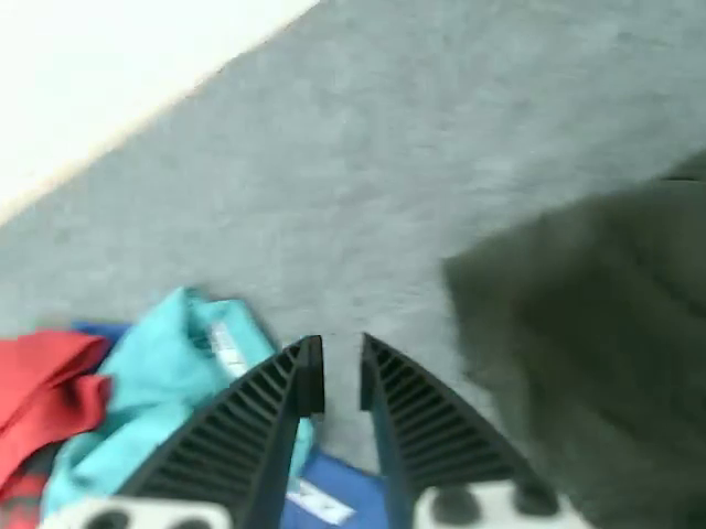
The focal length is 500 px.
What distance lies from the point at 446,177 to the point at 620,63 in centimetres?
10.1

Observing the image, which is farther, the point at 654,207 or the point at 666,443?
the point at 654,207

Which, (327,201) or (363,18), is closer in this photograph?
(327,201)

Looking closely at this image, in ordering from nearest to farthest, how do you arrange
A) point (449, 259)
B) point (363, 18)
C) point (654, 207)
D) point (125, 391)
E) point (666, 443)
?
1. point (666, 443)
2. point (654, 207)
3. point (449, 259)
4. point (125, 391)
5. point (363, 18)

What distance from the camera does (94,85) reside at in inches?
15.66

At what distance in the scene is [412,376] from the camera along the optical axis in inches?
4.49

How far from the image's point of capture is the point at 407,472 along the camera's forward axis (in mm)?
84

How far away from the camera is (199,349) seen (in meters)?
0.297

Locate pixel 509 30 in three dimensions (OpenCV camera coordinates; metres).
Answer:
(0.091, -0.136, 0.288)

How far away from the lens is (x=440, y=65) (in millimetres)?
302

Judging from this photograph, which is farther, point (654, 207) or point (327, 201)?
point (327, 201)

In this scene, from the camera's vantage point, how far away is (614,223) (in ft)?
0.722

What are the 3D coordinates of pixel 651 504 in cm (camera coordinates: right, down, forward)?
(11.1, 8.9, 18.4)

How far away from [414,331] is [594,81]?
0.156 m

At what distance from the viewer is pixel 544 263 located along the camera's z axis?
0.738 feet

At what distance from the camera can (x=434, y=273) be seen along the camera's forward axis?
0.256m

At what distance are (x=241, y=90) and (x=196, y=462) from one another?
13.46 inches

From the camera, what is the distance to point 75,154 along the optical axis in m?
0.439

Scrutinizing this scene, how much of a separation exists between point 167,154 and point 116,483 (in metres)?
0.245

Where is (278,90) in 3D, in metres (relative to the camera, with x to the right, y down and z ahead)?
(-0.052, -0.126, 0.360)

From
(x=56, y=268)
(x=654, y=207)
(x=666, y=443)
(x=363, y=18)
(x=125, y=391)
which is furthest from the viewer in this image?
(x=56, y=268)

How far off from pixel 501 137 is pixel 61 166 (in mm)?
384

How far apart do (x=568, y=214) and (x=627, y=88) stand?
0.238 ft
